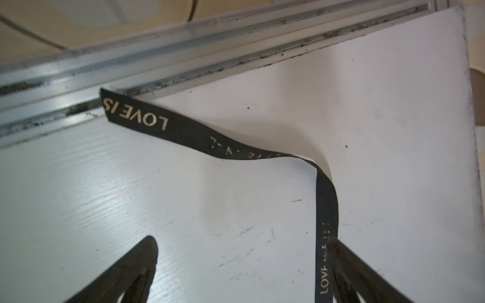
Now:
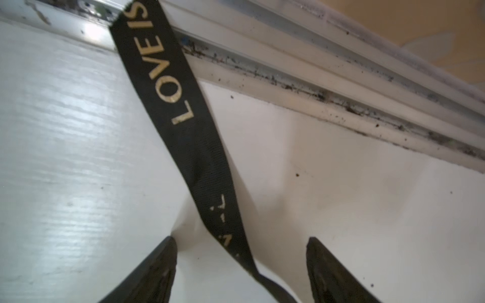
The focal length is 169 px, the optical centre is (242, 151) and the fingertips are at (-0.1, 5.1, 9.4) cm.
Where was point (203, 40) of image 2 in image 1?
[163, 78]
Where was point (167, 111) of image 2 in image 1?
[158, 125]
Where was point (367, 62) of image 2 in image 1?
[262, 24]
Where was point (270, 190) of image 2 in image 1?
[239, 121]
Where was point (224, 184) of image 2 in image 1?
[209, 135]
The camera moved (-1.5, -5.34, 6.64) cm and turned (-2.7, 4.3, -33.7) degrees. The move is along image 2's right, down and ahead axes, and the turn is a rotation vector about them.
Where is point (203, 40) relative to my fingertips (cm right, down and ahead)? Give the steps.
Same point in image 1: (163, 78)
Lens distortion: small, but non-square pixels can throw off triangulation
Estimated depth: about 9.2 cm
Right of the camera: about -2.1 cm
Down from the camera: about -5.6 cm
From the fingertips = (right, down, depth) - fingertips = (-2.1, -5.6, 9.2) - (-0.1, 5.1, 9.4) = (-2.0, -10.7, -0.2) cm
Would closing now pinch that exact spot? no
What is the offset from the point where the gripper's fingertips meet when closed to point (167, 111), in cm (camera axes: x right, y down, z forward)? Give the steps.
Same point in image 1: (158, 125)
Lens distortion: small
Without the rotation = (158, 125) rotated by (2.7, -4.3, 33.7) degrees = (174, 68)
Parallax in y = 68 - 111 = -43 px
Pixels from centre = 68 - 151 = -83 px
Depth = (focal length * move down - pixels from centre * move ahead) / parallax = (169 * (-5.34) - (-83) * 6.64) / (-43) = (-902.46 - (-551.12)) / (-43) = -351.34 / (-43) = 8.2 cm
Right of the camera = (x - centre x) * depth / focal length = (167 - 242) * 8.2 / 169 = -3.6 cm
Down from the camera = (y - centre y) * depth / focal length = (111 - 151) * 8.2 / 169 = -1.9 cm
From the fingertips = (right, down, depth) - fingertips = (-3.6, -1.9, 8.2) - (-0.1, 5.1, 9.4) = (-3.5, -7.0, -1.2) cm
Would closing now pinch that exact spot? no
